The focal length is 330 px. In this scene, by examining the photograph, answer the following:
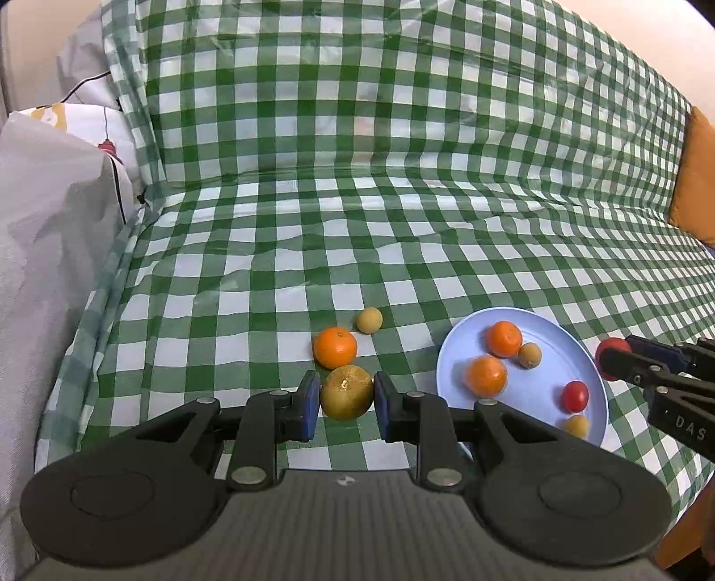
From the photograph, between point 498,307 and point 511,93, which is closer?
point 498,307

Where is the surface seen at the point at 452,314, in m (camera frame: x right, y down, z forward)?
(0.113, 0.018, 0.349)

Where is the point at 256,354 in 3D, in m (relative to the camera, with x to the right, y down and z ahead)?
(-0.084, 0.052, 0.293)

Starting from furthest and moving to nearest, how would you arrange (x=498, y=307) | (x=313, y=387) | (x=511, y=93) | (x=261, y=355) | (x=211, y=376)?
(x=511, y=93)
(x=498, y=307)
(x=261, y=355)
(x=211, y=376)
(x=313, y=387)

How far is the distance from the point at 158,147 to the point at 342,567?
1.773 ft

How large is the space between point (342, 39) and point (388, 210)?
0.27m

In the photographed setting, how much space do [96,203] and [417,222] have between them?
0.42 metres

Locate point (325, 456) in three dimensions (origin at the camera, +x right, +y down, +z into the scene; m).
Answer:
(-0.018, 0.124, 0.239)

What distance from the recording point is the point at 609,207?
1.970 ft

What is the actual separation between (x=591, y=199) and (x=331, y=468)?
775 millimetres

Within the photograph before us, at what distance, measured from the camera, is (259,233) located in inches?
16.11

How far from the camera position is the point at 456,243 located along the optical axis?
0.43 metres

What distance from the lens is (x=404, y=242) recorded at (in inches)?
16.69

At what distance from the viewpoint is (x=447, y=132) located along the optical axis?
49.6 centimetres

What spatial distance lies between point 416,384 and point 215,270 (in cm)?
24.7

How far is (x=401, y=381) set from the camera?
294 mm

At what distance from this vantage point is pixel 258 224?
1.378 feet

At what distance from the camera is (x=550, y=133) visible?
1.667 ft

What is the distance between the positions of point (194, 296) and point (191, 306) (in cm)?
1.5

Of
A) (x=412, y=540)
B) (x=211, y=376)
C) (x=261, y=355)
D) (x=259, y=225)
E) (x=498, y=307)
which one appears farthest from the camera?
(x=259, y=225)

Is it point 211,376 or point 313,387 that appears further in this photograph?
point 211,376

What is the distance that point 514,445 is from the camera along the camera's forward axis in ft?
0.22

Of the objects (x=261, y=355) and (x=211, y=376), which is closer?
(x=211, y=376)
